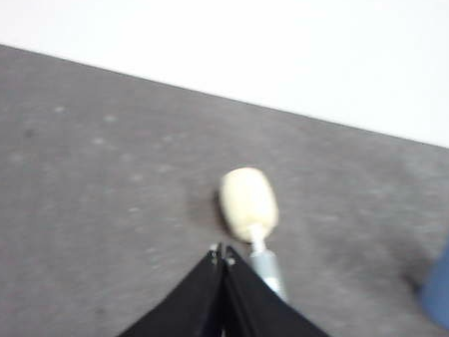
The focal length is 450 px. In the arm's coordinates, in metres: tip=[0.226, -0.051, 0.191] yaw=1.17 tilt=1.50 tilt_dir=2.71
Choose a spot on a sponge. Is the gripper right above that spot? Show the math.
Sponge: pixel (248, 203)
Spot straight below the gripper: below the picture
Offset right in the picture ≈ 0.072 m
Offset up in the picture ≈ 0.298 m
Picture right, in the arm's axes = (cos(yaw), sin(yaw)) = (cos(1.17), sin(1.17)) = (0.390, 0.921)
Picture up, in the arm's axes = (-sin(yaw), cos(yaw)) = (-0.921, 0.390)
Move = offset right * picture right + offset up * picture up = 0.072 * (0.390, 0.921) + 0.298 * (-0.921, 0.390) = (-0.246, 0.183) m
Goal = tip + move = (0.226, -0.051) + (-0.246, 0.183) = (-0.020, 0.132) m
Length of the move = sqrt((-0.246)^2 + 0.183^2) = 0.307 m
Lined up (within 0.02 m)? 0.307 >= 0.02, so no
